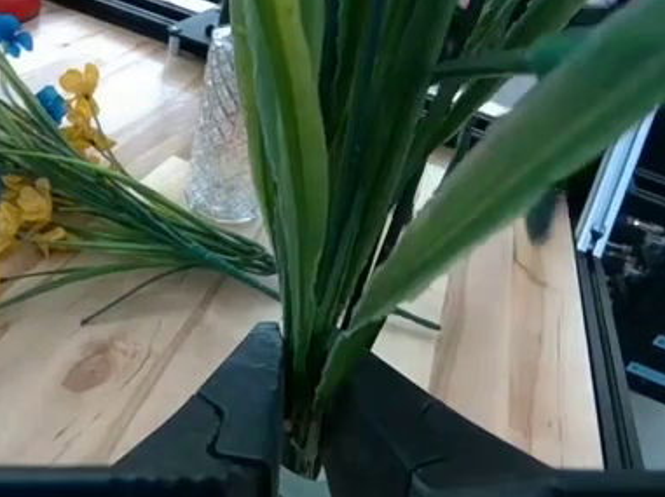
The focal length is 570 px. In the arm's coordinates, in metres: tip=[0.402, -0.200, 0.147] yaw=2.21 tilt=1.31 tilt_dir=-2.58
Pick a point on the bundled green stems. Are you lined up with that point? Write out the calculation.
Bundled green stems: pixel (299, 316)
Where the gripper would land if it went straight down: (304, 357)
Offset right in the picture ≈ -0.007 m
Offset up in the picture ≈ -0.008 m (as if seen from straight overhead; perspective puts the point's pixel above the landing spot)
Picture right, in the arm's axes = (cos(yaw), sin(yaw)) = (cos(2.21), sin(2.21)) = (-0.597, 0.803)
Picture up, in the arm's axes = (-sin(yaw), cos(yaw)) = (-0.803, -0.597)
Move = offset right × picture right + offset up × picture up = -0.007 × (-0.597, 0.803) + (-0.008) × (-0.803, -0.597) = (0.011, -0.001) m
Goal = tip + move = (0.402, -0.200) + (0.011, -0.001) = (0.413, -0.201) m
Distance to move = √(0.011² + (-0.001)²) = 0.011 m
Lined up (within 0.02 m)? 0.011 < 0.02, so yes
